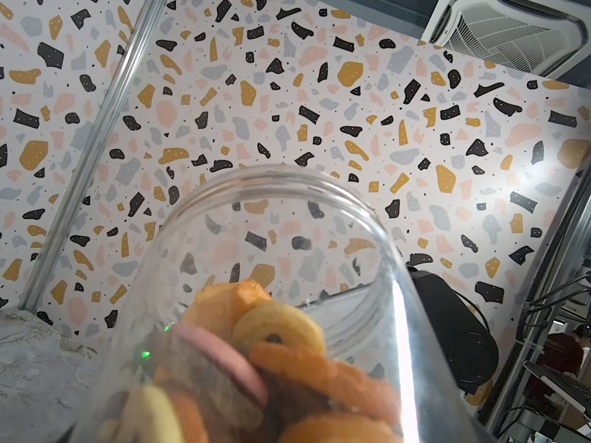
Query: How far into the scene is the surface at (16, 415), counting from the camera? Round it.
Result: 19 inches
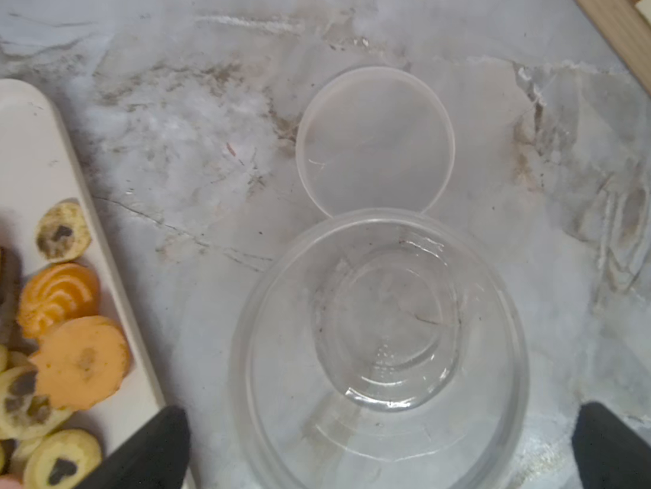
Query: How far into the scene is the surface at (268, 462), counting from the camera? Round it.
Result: 8 inches
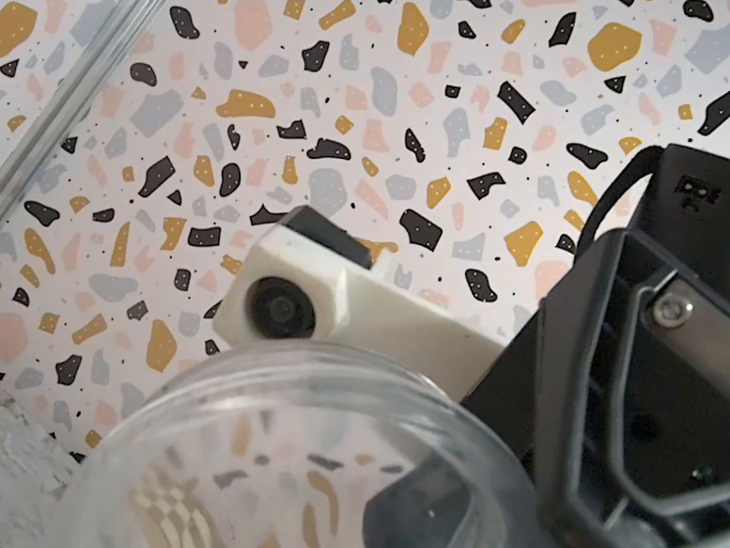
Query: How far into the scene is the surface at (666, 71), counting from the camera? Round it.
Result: 33 inches
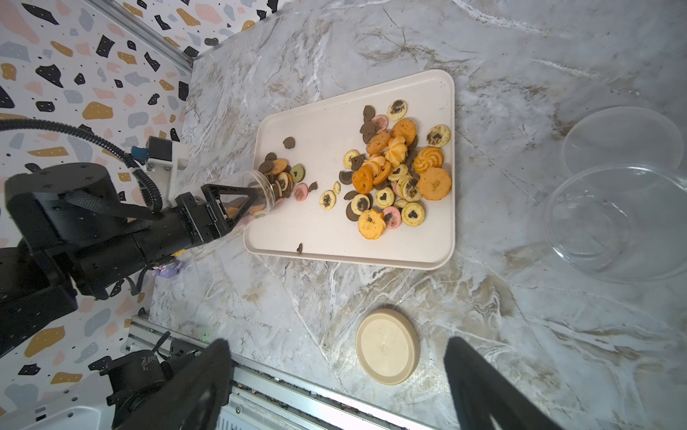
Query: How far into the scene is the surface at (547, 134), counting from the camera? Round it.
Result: 11 inches
